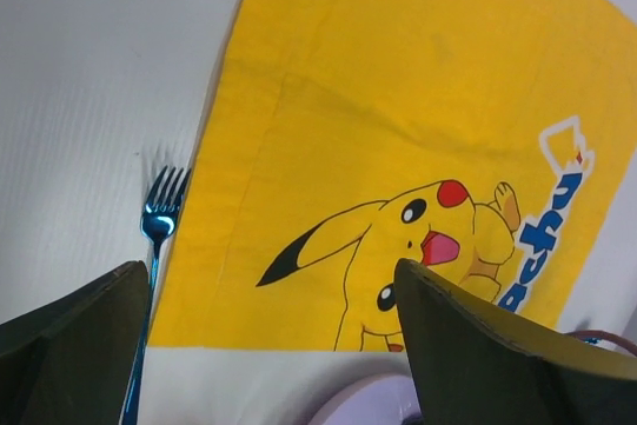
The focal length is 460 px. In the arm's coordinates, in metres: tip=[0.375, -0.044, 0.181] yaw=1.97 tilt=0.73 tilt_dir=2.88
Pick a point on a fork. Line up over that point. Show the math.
Fork: at (161, 207)
Where the gripper would land: (142, 170)
Gap right in the image: about 0.011 m
Gap up in the image: about -0.026 m
Image right, in the arm's axes = (cos(yaw), sin(yaw)) = (cos(1.97), sin(1.97)) = (-0.389, 0.921)
Image up, in the arm's axes = (-sin(yaw), cos(yaw)) = (-0.921, -0.389)
Move = gap right * image right + gap up * image up = 0.011 * (-0.389, 0.921) + (-0.026) * (-0.921, -0.389) = (0.020, 0.020) m
Target = tip + move = (0.375, -0.044) + (0.020, 0.020) = (0.395, -0.024) m
Length of the move = sqrt(0.020^2 + 0.020^2) = 0.028 m
Lined up before moving (within 0.02 m)? 0.028 >= 0.02, so no
